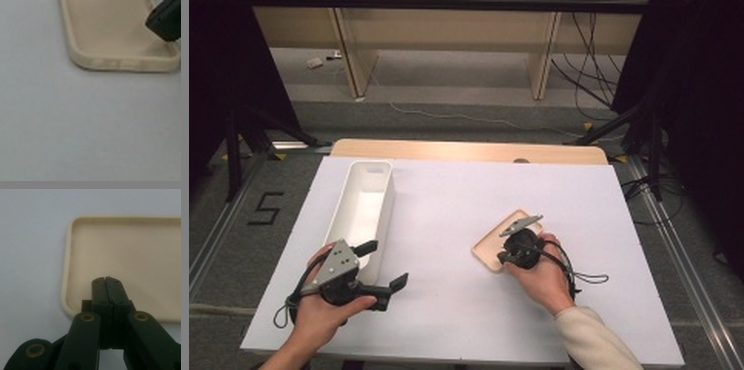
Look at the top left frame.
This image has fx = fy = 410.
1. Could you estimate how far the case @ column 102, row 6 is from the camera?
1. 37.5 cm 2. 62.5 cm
1
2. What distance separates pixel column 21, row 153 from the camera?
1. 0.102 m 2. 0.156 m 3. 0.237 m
3
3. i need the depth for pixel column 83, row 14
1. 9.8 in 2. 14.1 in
2
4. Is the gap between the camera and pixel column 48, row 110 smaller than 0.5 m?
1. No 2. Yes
2
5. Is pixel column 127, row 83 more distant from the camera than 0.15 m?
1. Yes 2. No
1
